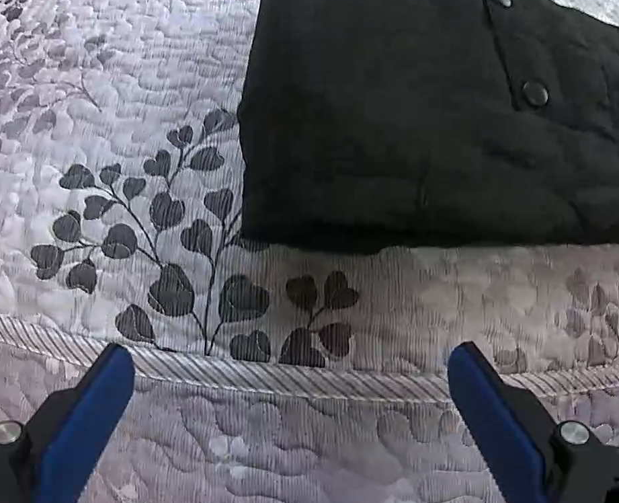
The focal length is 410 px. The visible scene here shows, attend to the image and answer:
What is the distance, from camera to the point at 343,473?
188mm

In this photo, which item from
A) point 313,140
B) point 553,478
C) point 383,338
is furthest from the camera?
point 383,338

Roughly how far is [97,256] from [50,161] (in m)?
0.09

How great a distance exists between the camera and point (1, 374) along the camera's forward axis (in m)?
0.18

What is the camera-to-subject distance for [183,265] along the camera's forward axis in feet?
0.72

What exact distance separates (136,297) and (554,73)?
0.29 meters

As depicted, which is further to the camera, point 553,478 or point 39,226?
point 39,226

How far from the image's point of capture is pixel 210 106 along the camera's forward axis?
0.27 metres

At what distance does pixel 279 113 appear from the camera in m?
0.18

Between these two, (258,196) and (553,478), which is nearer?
(553,478)

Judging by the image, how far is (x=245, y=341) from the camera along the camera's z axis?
0.691 ft

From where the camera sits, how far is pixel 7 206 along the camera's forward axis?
221mm

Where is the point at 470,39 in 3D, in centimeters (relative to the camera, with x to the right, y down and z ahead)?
(10.3, -13.2, 22.3)

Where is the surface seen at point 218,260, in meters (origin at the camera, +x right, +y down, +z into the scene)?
(-0.050, 0.005, 0.223)

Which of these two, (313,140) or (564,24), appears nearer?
(313,140)

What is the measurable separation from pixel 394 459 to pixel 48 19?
0.49m

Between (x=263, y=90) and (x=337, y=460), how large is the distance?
190 millimetres

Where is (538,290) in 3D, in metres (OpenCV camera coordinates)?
(0.145, 0.025, 0.234)

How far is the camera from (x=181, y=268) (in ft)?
0.72

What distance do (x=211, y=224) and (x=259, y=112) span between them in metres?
0.07

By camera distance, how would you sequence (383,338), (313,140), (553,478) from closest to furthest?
(553,478)
(313,140)
(383,338)

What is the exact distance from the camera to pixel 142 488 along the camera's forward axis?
173 mm

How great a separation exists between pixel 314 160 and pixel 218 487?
0.536ft
